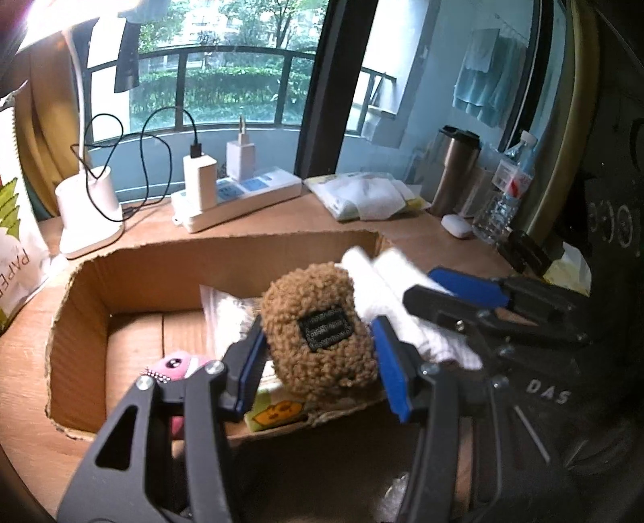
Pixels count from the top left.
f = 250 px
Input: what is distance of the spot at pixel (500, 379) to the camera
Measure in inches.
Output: Close to 2.4 in.
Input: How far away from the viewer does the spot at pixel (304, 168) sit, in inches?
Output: The depth is 19.3 in.
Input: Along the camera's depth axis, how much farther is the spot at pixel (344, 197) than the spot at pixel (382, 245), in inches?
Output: 5.2 in more distance.
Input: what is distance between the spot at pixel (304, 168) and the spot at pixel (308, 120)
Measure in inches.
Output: Estimated: 4.1 in.
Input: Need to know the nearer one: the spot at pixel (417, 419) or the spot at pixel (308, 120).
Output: The spot at pixel (417, 419) is closest.
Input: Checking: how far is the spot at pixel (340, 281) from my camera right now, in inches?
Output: It's about 4.8 in away.
